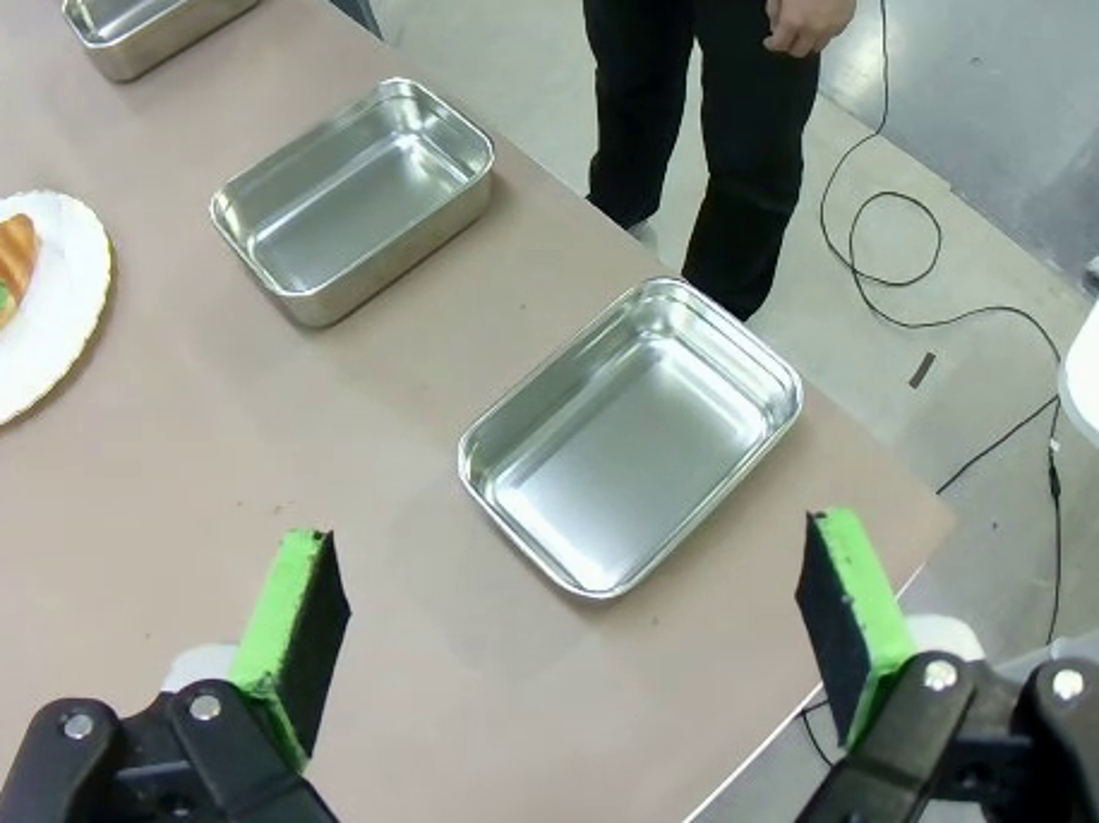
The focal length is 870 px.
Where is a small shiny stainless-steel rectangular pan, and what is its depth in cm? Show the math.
Pixel: (617, 445)
Endpoints: (516, 542), (740, 325)
Size in pixels = √((740 - 516)² + (542 - 325)²) = 312 px
Actual size ≈ 18.6 cm
Depth = focal length · actual size / size in pixels = 870 · 18.6 / 312 = 51.9 cm
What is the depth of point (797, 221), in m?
1.69
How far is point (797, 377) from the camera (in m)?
0.49
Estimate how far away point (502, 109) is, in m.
1.95
